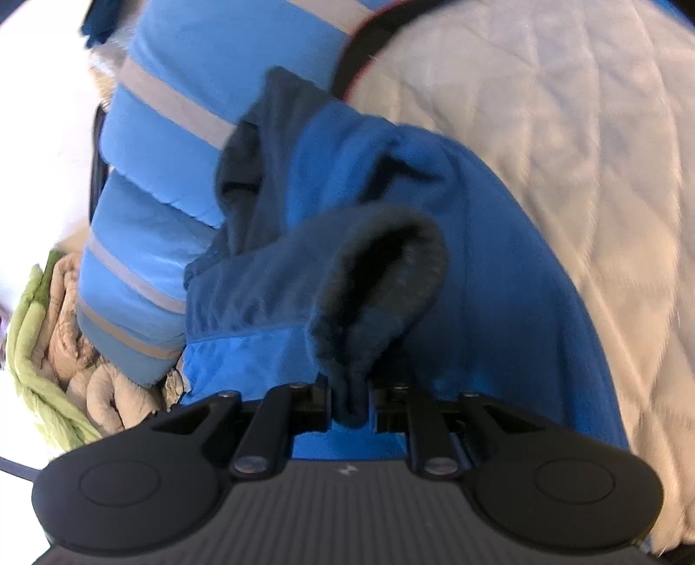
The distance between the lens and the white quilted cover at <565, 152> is 12.7 cm.
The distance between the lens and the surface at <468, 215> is 15.4 cm.
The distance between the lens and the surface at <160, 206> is 48.4 cm.
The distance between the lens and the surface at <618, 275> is 10.0 cm.
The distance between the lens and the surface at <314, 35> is 27.2 cm.
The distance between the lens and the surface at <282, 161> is 25.8 cm.
